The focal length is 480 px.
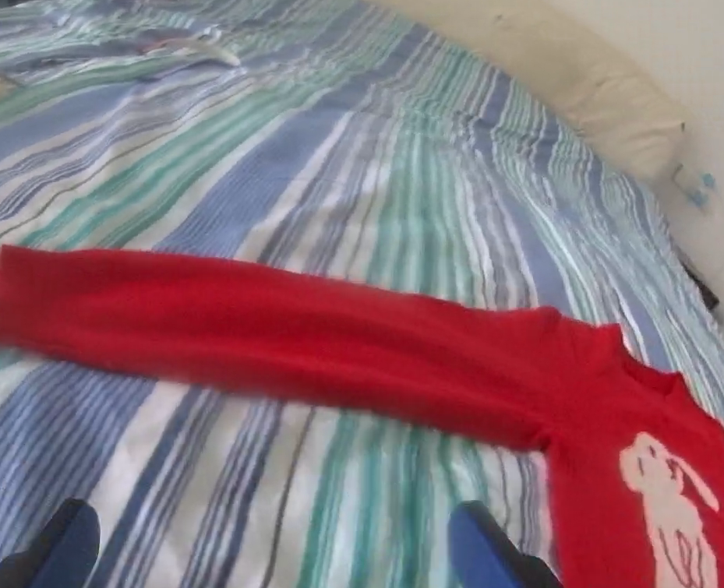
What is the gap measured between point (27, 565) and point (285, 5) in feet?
5.12

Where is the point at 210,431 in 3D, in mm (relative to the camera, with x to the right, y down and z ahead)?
(-62, 56, 185)

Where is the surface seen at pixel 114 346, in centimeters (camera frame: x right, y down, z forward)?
(-11.0, 2.1, 19.3)

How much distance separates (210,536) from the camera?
0.15 meters

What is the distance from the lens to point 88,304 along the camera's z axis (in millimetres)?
207

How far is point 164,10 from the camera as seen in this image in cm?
91.0

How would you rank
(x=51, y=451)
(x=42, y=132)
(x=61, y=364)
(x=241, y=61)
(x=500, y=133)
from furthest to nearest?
(x=500, y=133)
(x=241, y=61)
(x=42, y=132)
(x=61, y=364)
(x=51, y=451)

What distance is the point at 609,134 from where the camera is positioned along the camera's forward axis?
59.79 inches

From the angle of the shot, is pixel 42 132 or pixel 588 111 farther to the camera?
pixel 588 111

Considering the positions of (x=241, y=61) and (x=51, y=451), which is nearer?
(x=51, y=451)

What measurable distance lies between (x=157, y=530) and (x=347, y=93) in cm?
80.7

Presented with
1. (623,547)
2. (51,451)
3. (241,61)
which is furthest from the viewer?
(241,61)

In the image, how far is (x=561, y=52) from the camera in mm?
1436

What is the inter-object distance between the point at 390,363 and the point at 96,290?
16.0 centimetres

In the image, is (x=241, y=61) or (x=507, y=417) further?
(x=241, y=61)

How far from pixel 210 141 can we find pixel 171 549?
0.36 meters

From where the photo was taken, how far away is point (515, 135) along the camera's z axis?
129.2cm

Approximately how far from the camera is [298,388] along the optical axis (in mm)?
222

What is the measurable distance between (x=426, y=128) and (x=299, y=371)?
2.577 ft

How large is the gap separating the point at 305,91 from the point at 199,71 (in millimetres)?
164

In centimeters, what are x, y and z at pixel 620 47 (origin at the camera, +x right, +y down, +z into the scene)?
(101.1, -95.7, 145.9)

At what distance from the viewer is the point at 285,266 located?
0.30 m

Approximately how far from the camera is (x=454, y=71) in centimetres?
135.7
